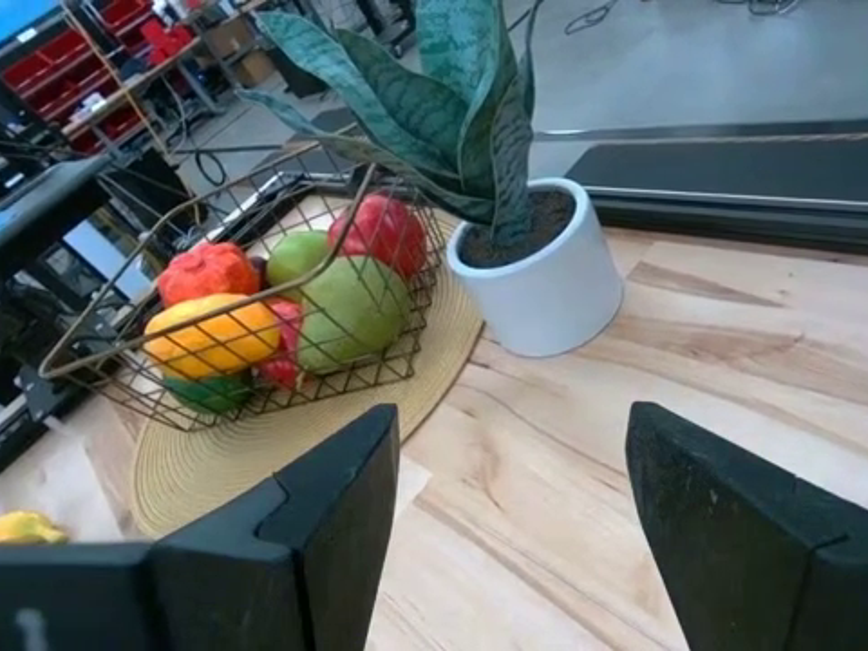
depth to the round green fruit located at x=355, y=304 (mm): 426
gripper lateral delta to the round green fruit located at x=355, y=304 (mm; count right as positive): -88
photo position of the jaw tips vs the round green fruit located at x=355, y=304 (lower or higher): lower
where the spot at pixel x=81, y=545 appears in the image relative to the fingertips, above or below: below
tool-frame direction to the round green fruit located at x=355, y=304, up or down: down
